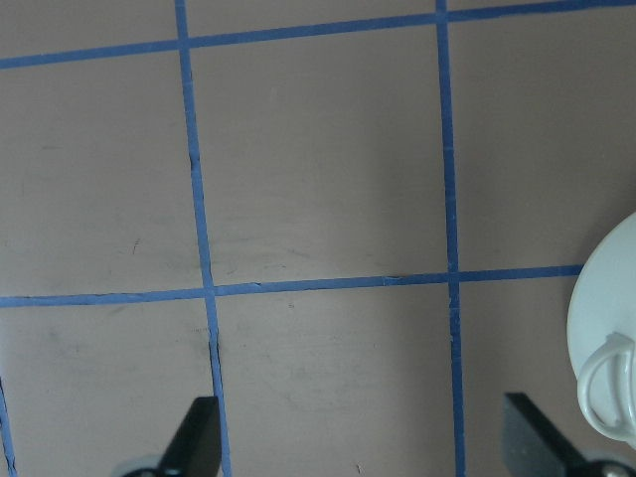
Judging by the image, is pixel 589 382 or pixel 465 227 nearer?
pixel 589 382

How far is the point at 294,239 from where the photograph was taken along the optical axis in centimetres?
44.6

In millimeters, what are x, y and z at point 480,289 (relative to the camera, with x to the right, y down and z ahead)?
(151, 50, 438)

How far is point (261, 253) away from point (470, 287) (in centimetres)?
20.3

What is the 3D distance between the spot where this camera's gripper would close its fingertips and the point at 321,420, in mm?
330

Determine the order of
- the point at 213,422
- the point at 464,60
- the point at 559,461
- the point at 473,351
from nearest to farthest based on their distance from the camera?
1. the point at 559,461
2. the point at 213,422
3. the point at 464,60
4. the point at 473,351

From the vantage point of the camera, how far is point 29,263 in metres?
0.469

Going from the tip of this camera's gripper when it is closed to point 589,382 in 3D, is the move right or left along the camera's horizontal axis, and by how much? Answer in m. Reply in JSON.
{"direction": "right", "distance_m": 0.178}

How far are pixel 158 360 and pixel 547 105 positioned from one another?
17.63 inches

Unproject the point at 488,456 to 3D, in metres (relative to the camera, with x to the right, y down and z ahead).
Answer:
(0.165, 0.218, 0.456)

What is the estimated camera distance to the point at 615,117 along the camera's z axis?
41.2cm

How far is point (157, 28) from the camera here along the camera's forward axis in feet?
1.419

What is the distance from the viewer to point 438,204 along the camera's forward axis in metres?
0.432

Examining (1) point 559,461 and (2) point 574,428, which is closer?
(1) point 559,461

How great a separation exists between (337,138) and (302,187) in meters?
0.056

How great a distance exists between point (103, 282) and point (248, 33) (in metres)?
0.284

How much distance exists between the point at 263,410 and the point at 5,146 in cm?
37.1

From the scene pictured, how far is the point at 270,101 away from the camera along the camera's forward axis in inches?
17.02

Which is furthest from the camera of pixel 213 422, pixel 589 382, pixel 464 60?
pixel 464 60

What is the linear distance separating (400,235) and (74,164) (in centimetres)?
32.8

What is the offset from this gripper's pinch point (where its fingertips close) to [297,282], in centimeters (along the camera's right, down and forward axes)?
(-3.6, -1.4, 29.0)

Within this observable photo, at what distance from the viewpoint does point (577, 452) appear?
113 mm

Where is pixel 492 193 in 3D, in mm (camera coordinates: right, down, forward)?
(158, -41, 427)

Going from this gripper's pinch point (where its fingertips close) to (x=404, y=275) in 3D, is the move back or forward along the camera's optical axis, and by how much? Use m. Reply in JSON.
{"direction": "forward", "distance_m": 0.281}

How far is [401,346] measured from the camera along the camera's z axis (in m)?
0.450

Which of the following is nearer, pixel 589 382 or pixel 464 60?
pixel 589 382

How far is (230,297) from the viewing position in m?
0.457
